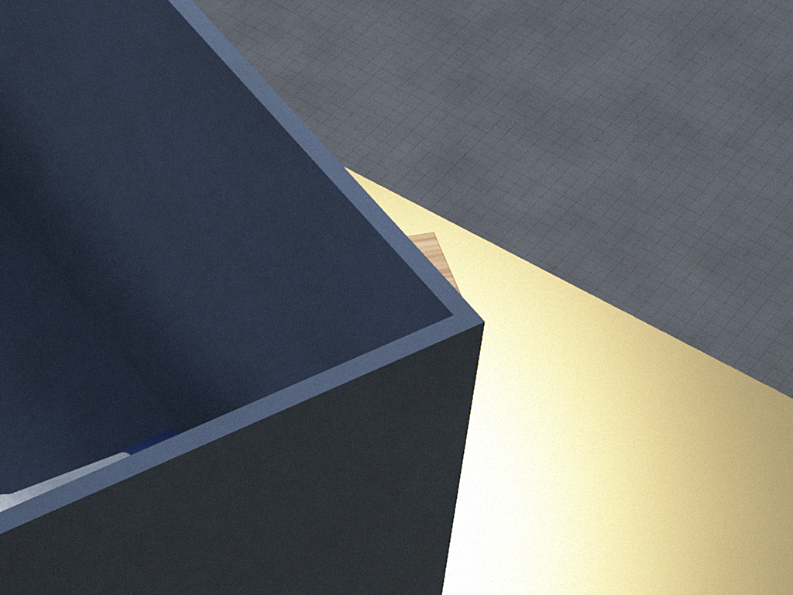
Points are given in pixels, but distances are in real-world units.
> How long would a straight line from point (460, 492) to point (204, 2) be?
About 145.7 cm
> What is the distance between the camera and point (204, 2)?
About 227.8 cm
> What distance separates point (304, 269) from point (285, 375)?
About 4.9 cm
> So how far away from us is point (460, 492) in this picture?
About 86.6 cm
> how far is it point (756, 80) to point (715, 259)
About 22.5 cm
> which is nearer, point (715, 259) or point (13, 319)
Point (13, 319)
